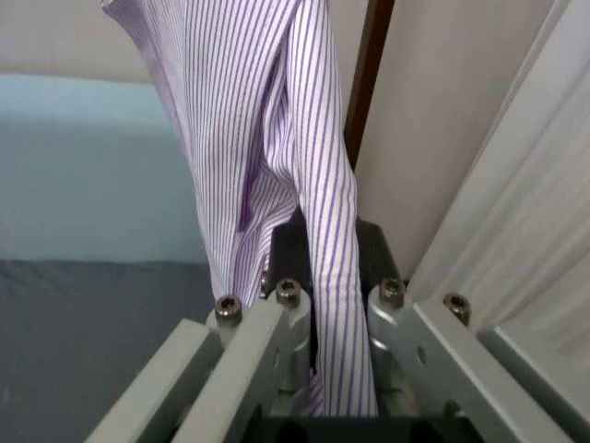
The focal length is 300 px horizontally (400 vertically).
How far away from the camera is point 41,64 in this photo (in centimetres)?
68.3

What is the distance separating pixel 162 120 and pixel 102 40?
18.2cm

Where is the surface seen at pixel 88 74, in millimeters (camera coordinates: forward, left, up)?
(697, 477, 259)

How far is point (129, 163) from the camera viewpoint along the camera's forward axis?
2.415ft

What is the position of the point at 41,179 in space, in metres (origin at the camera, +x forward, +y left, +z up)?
(0.759, 0.639, 0.081)

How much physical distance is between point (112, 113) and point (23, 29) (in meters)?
0.21

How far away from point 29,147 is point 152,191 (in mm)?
279

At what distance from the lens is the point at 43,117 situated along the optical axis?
684mm

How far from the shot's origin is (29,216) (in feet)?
2.66

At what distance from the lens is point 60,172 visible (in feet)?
2.45

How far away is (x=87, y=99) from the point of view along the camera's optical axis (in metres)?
0.70

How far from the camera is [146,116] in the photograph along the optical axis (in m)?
0.69

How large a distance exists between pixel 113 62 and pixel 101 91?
61 millimetres

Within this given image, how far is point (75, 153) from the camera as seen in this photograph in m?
0.72

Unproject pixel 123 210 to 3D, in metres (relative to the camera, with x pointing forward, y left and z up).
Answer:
(0.818, 0.459, 0.023)

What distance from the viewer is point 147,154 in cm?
72.1

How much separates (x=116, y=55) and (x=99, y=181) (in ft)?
0.80
